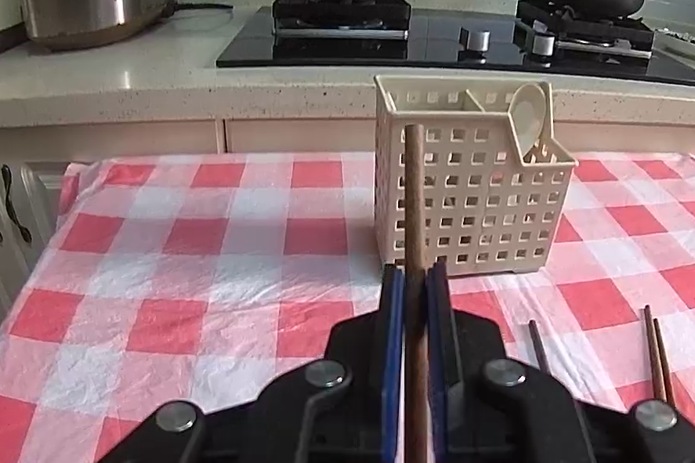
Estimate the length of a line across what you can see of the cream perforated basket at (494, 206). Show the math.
Physical size ≈ 16.3 cm
Opposite edges: (474, 273), (476, 78)
Size in the image = √((476 − 474)² + (273 − 78)²) = 195 px
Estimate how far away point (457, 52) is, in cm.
69.8
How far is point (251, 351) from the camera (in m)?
0.307
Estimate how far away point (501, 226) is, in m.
0.378
